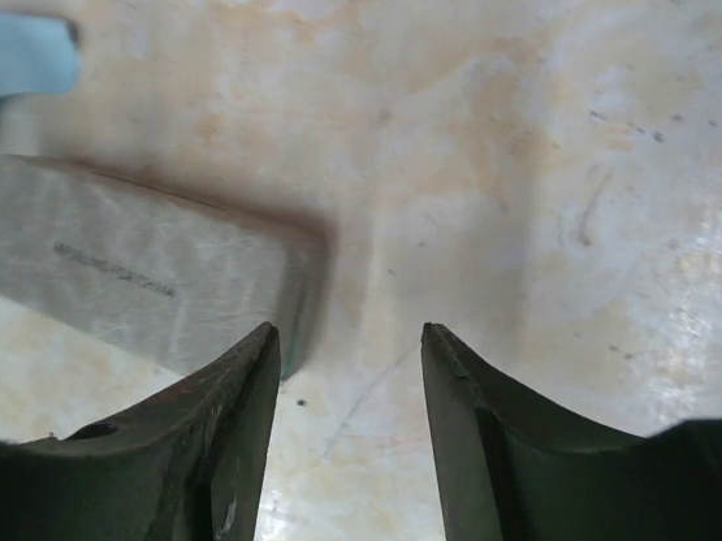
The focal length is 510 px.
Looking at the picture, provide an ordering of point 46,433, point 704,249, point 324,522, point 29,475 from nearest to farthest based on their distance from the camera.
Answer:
point 29,475 → point 704,249 → point 324,522 → point 46,433

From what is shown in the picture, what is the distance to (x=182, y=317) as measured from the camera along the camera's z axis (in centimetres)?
20.2

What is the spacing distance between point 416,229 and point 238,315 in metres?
0.076

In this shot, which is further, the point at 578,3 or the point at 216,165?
the point at 216,165

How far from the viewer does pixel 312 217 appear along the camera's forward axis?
0.706 ft

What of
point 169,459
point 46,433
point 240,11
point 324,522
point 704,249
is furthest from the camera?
point 46,433

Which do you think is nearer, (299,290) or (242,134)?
(299,290)

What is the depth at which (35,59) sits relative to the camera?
0.247m

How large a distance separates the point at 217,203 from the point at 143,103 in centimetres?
6.1

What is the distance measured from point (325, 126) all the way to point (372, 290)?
0.228 ft

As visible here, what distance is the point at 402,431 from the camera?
0.216 meters

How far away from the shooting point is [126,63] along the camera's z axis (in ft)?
0.780

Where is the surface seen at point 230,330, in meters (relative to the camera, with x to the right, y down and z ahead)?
(-0.050, 0.023, 0.195)

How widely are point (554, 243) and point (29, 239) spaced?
0.224 metres

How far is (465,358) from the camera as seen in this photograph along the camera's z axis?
0.112 m

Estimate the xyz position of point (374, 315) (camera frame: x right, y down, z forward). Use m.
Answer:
(0.005, 0.019, 0.212)

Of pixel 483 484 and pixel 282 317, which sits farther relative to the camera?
pixel 282 317

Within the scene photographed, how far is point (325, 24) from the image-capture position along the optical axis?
0.200m

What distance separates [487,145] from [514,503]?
0.472ft

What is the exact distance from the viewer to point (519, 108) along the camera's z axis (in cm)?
17.9

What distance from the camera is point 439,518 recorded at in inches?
8.52

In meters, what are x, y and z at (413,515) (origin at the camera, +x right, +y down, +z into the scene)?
(0.023, 0.106, 0.221)

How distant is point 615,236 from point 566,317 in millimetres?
34
